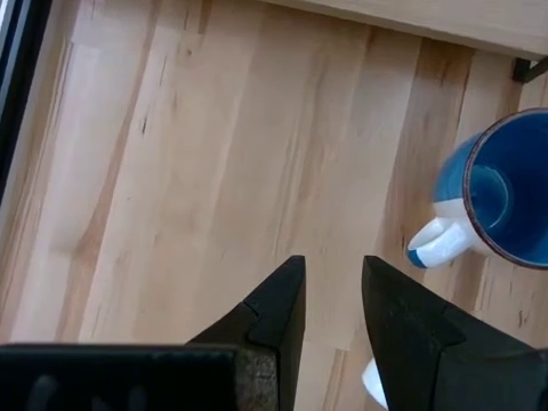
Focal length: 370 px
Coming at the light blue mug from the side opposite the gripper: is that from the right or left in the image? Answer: right
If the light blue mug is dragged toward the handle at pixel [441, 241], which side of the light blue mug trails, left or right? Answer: right
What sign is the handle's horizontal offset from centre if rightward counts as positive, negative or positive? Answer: positive
